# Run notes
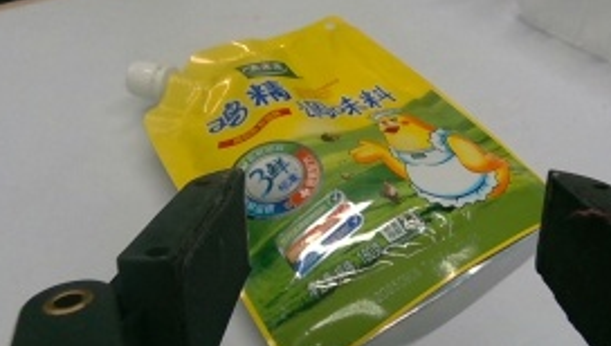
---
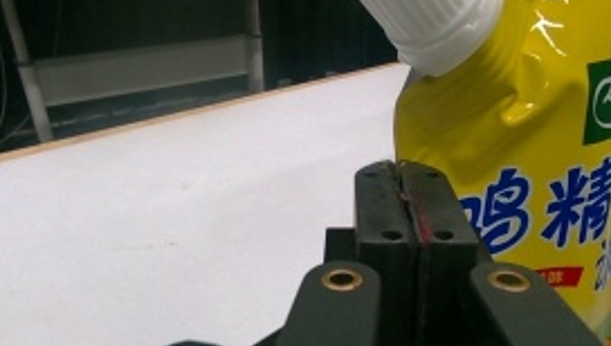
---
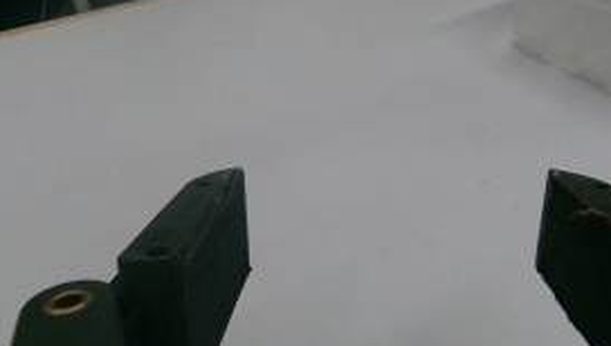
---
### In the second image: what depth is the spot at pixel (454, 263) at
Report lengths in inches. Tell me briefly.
3.0 inches.

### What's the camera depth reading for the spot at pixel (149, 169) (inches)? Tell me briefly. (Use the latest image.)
10.5 inches.

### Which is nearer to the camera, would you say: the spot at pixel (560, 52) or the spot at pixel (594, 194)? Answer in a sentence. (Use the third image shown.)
I'd say the spot at pixel (594, 194).

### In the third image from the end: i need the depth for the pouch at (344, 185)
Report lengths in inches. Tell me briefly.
Around 8.1 inches.

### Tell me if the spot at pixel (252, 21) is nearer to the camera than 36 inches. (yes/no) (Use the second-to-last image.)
no

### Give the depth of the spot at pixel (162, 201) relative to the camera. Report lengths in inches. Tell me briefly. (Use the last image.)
9.8 inches or so.

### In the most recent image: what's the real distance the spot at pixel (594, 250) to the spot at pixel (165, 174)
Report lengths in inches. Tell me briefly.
Roughly 8.7 inches.

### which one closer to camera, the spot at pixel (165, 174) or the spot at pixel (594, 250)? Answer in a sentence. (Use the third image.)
It's the spot at pixel (594, 250).

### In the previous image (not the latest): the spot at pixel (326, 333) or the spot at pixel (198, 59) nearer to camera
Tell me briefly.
the spot at pixel (326, 333)

